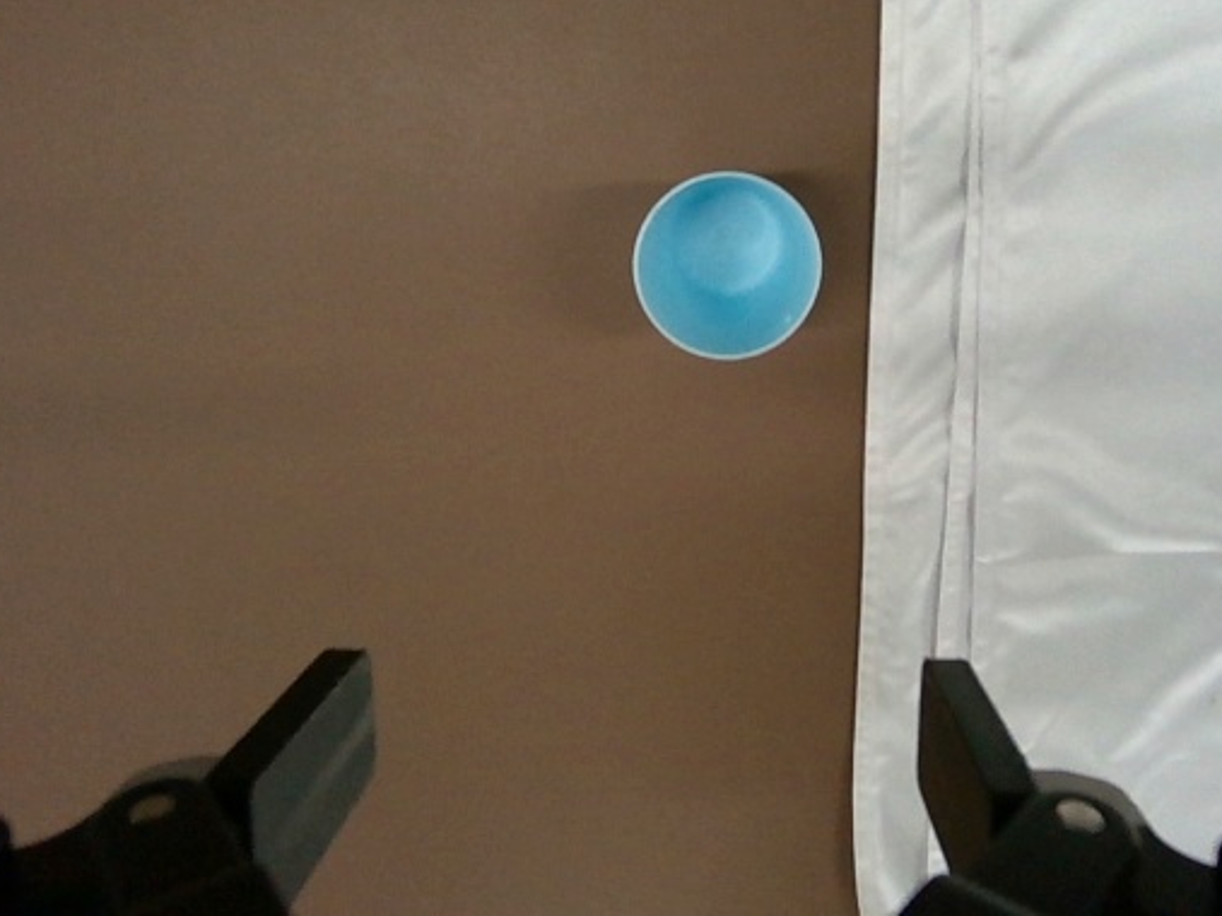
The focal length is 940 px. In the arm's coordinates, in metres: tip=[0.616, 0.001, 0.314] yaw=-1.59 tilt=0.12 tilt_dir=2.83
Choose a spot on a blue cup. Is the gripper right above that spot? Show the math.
Blue cup: at (729, 251)
Spot straight below the gripper: (708, 344)
Gap right in the image ≈ 0.011 m
Gap up in the image ≈ 0.046 m
Image right, in the arm's axes = (cos(yaw), sin(yaw)) = (cos(-1.59), sin(-1.59)) = (-0.019, -1.000)
Image up, in the arm's axes = (-sin(yaw), cos(yaw)) = (1.000, -0.019)
Move = gap right * image right + gap up * image up = 0.011 * (-0.019, -1.000) + 0.046 * (1.000, -0.019) = (0.046, -0.012) m
Goal = tip + move = (0.616, 0.001) + (0.046, -0.012) = (0.662, -0.011) m
Distance to move = sqrt(0.046^2 + (-0.012)^2) = 0.048 m
Lined up (within 0.02 m)? 0.048 >= 0.02, so no
